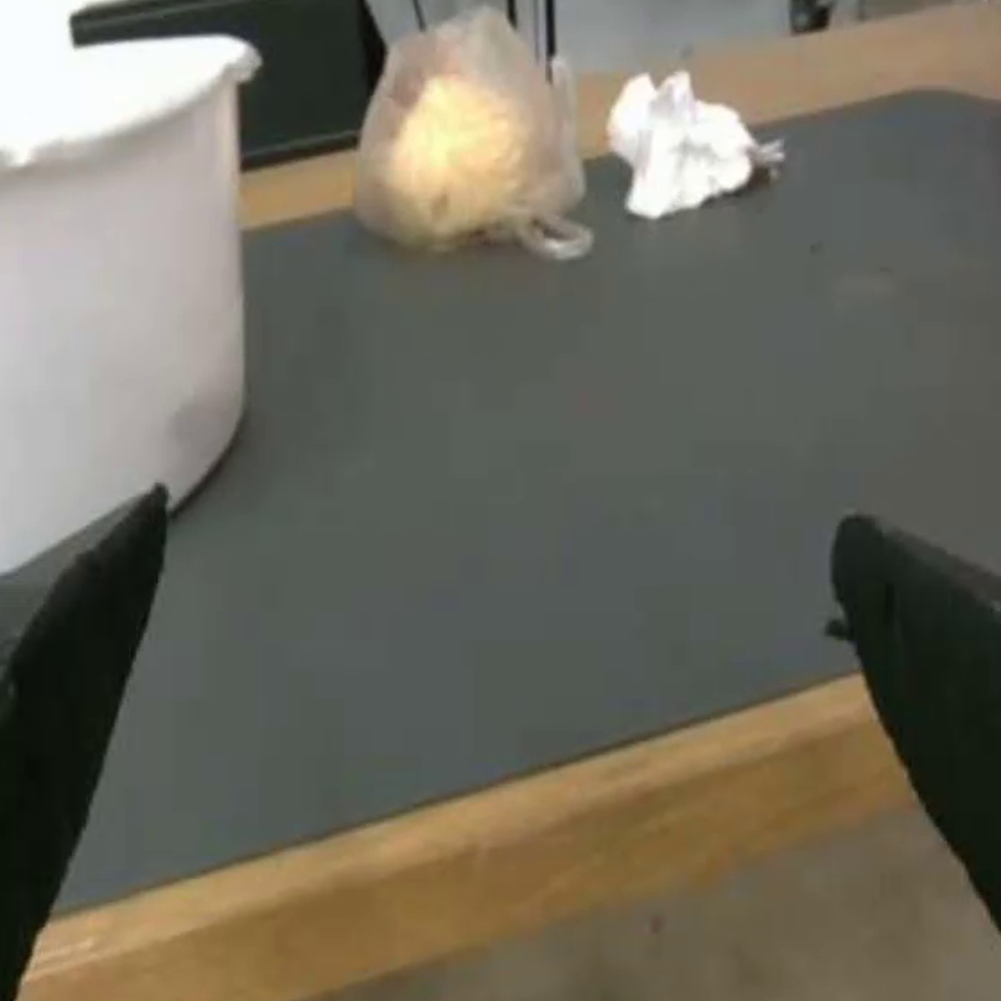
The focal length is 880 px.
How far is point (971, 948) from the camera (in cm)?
102.7
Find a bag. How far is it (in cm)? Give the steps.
Location: (469, 147)
Endpoints: (365, 121), (576, 136)
Apparent size = sqrt((576 - 365)^2 + (136 - 121)^2) = 212 px
Real size ≈ 10.3 cm
Depth = focal length * real size / apparent size = 880 * 10.3 / 212 = 42.8 cm
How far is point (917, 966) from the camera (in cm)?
102.2
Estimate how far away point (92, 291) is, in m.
0.214
